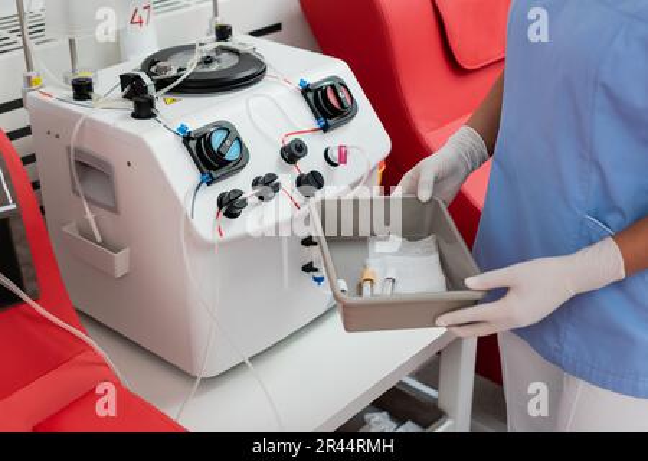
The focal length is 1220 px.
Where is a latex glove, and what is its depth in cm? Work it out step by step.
Position in the image: (536, 290)
Edges: (439, 326), (621, 255)
Apparent span = √((621 − 439)² + (326 − 255)²) = 195 px
Real span ≈ 24.6 cm
Depth = focal length × real span ÷ apparent span = 1220 × 24.6 ÷ 195 = 153.9 cm
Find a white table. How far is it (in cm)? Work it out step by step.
Position in the image: (303, 379)
Edges: (130, 385), (473, 370)
Apparent span = √((473 − 130)² + (385 − 370)²) = 343 px
Real span ≈ 49.9 cm
Depth = focal length × real span ÷ apparent span = 1220 × 49.9 ÷ 343 = 177.5 cm
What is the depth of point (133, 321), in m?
1.78
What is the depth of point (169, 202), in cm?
161.3
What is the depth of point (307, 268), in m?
1.79
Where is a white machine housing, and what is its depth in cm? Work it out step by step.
Position in the image: (162, 224)
Edges: (66, 278), (378, 120)
Apparent span = √((378 − 66)² + (278 − 120)²) = 350 px
Real span ≈ 48.9 cm
Depth = focal length × real span ÷ apparent span = 1220 × 48.9 ÷ 350 = 170.5 cm
